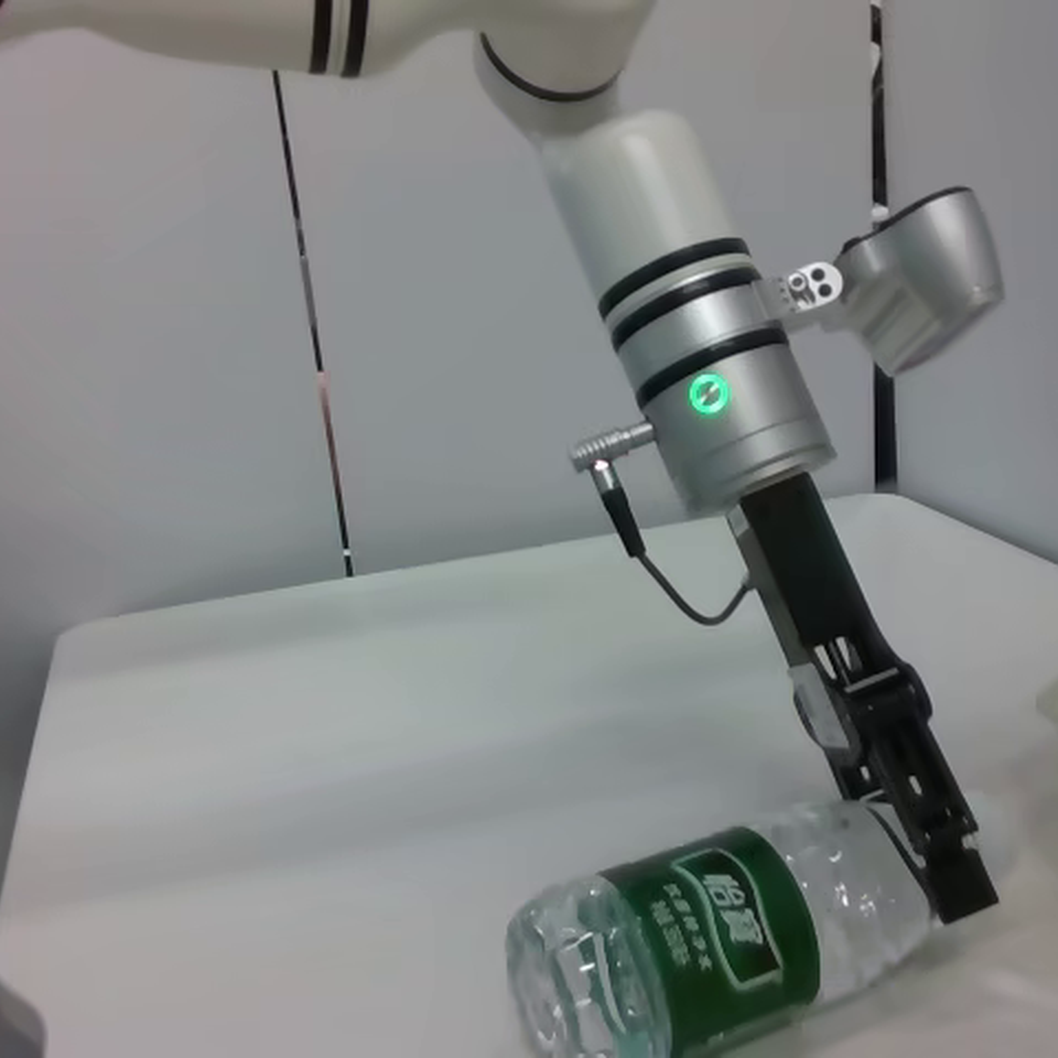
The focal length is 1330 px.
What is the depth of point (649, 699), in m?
0.682
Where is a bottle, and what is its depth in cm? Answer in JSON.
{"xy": [691, 948], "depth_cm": 38.8}
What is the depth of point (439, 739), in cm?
65.9
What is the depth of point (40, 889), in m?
0.553
